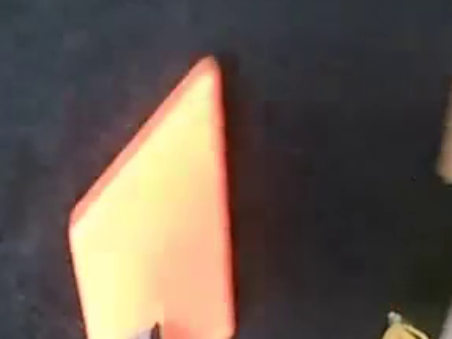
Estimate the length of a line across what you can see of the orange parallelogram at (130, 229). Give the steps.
Physical size ≈ 2.7 cm
Edges: (68, 233), (230, 224)
Apparent size = sqrt((230 - 68)^2 + (233 - 224)^2) = 162 px
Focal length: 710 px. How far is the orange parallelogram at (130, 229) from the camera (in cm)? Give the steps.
Depth = focal length * physical size / apparent size = 710 * 2.7 / 162 = 11.8 cm
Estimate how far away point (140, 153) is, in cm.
11.1
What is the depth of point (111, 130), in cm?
11.0
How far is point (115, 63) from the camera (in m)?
0.105
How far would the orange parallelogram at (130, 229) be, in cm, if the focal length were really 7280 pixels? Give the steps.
Depth = focal length * physical size / apparent size = 7280 * 2.7 / 162 = 121.3 cm
